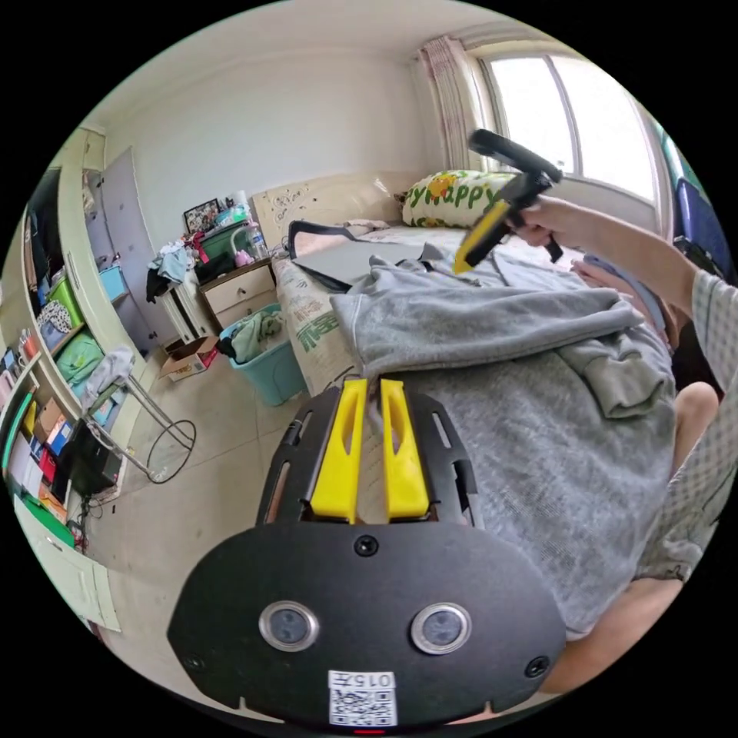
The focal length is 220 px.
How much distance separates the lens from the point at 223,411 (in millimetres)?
1117

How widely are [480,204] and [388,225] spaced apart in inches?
39.72

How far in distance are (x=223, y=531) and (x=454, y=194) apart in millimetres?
2629

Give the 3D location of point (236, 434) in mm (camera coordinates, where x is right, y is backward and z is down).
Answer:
(-735, -983, 305)

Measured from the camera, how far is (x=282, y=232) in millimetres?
1801

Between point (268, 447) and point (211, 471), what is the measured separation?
345 mm

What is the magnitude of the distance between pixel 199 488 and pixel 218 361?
114.6 centimetres

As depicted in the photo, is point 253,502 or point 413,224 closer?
point 253,502

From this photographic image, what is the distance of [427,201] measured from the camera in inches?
60.07

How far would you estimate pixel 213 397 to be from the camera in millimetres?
1236

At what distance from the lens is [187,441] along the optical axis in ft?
3.155

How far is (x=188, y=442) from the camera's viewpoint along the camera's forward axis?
96.1 centimetres

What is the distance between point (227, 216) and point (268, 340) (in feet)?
4.025

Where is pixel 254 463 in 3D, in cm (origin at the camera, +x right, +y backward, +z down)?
(-55.4, -85.2, 39.7)

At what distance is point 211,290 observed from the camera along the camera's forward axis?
1.369 m

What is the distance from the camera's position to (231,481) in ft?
2.578

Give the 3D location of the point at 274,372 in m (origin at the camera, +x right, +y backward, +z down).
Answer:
(-0.441, -0.892, -0.021)

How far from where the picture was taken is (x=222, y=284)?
4.558 feet

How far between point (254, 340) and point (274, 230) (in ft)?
5.353
